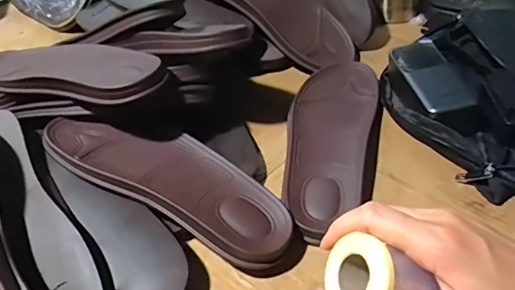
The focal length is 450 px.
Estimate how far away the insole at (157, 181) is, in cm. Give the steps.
Endpoints: (53, 121), (283, 251)
Actual size ≈ 25.4 cm
Size in the image = √((283 - 53)² + (251 - 121)²) = 264 px
Depth = focal length × actual size / size in the image = 450 × 25.4 / 264 = 43.3 cm
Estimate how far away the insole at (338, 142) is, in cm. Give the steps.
Endpoints: (330, 67), (316, 245)
Actual size ≈ 19.6 cm
Size in the image = √((330 - 316)² + (245 - 67)²) = 179 px
Depth = focal length × actual size / size in the image = 450 × 19.6 / 179 = 49.3 cm
